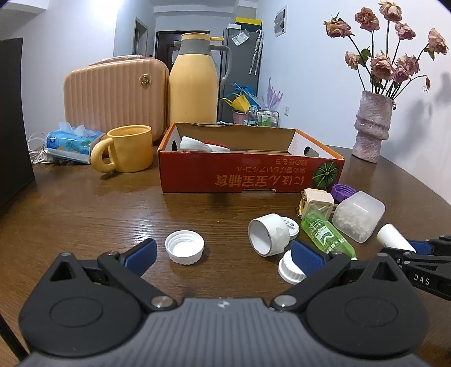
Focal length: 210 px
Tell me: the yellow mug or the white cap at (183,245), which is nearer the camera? the white cap
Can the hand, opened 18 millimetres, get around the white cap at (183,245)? no
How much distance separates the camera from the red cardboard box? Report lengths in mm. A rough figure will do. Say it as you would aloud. three hundred twenty millimetres
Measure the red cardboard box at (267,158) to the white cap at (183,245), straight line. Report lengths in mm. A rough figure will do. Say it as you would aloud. one hundred eighty-five millimetres
